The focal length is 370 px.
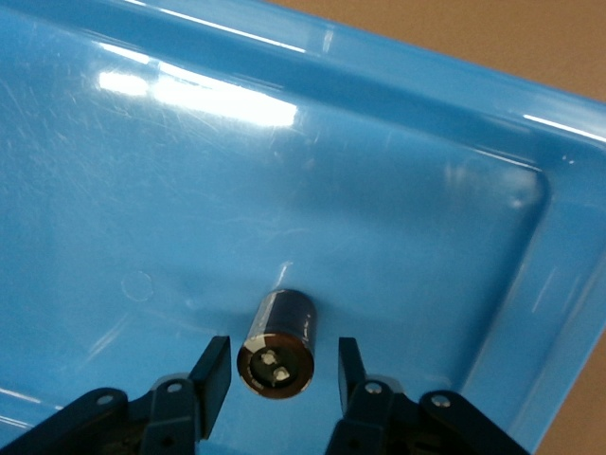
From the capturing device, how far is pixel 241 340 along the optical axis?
18.7 cm

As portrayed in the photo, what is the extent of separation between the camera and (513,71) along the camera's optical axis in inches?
5.88

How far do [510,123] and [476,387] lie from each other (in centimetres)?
12.5

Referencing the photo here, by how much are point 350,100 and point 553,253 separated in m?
0.108

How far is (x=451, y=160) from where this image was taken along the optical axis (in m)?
0.158

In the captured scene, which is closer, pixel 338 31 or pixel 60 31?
pixel 338 31

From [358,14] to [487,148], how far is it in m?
0.077

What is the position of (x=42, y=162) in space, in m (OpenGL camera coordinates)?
(-0.124, 0.032, -0.170)

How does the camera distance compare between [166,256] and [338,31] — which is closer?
[338,31]

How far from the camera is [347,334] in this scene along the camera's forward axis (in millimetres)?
182

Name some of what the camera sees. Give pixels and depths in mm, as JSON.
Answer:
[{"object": "blue tray", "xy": [426, 122], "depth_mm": 150}, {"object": "capacitor", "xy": [275, 346], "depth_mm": 138}]

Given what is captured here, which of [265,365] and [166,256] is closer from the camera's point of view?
[265,365]

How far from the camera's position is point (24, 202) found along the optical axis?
176 millimetres

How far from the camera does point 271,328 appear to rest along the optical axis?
0.141 m

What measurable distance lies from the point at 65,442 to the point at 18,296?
13.4 centimetres

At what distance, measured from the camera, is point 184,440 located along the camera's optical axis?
8.5 cm

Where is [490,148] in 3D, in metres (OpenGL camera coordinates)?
(0.078, 0.035, -0.154)

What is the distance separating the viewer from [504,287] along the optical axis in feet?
0.559
